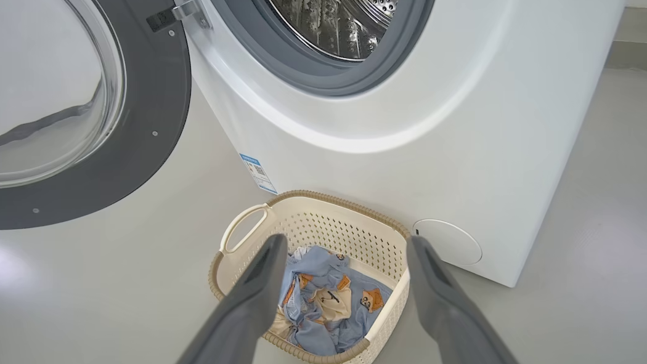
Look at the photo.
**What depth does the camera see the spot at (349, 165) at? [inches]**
17.3 in

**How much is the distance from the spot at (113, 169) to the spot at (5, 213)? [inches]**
5.7 in

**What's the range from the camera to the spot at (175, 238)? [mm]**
679 mm

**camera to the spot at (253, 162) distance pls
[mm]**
646 mm

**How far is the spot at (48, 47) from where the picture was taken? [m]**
0.356 m

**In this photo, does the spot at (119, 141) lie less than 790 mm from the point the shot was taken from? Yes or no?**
Yes

